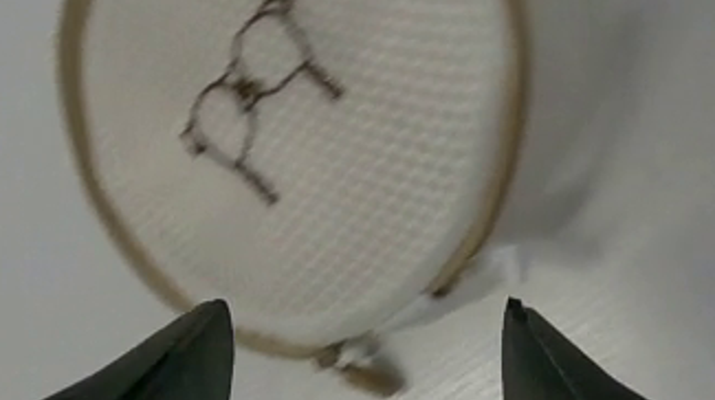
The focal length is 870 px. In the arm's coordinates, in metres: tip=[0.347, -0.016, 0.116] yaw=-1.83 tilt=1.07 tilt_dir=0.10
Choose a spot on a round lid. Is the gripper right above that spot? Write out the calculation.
Round lid: pixel (295, 14)
Going straight down, the gripper lands at: (587, 317)
Offset right in the image: about -0.062 m
Offset up in the image: about 0.083 m
Image right, in the arm's axes = (cos(yaw), sin(yaw)) = (cos(-1.83), sin(-1.83)) = (-0.256, -0.967)
Image up, in the arm's axes = (-sin(yaw), cos(yaw)) = (0.967, -0.256)
Move = offset right * image right + offset up * image up = -0.062 * (-0.256, -0.967) + 0.083 * (0.967, -0.256) = (0.096, 0.039) m
Target = tip + move = (0.347, -0.016) + (0.096, 0.039) = (0.443, 0.023) m
Length of the move = sqrt(0.096^2 + 0.039^2) = 0.104 m
Lined up (within 0.02 m)? 0.104 >= 0.02, so no
